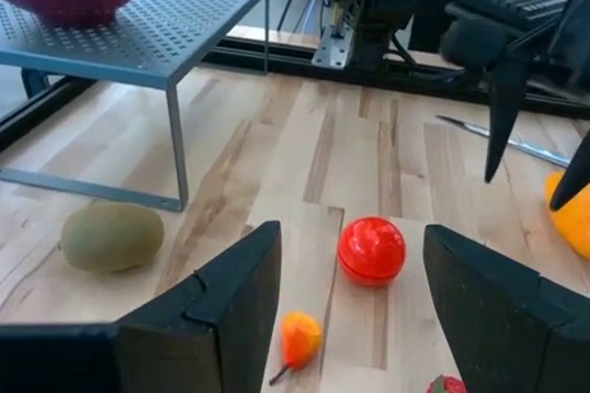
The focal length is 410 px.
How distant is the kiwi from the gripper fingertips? 24.6cm
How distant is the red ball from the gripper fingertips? 21.3cm
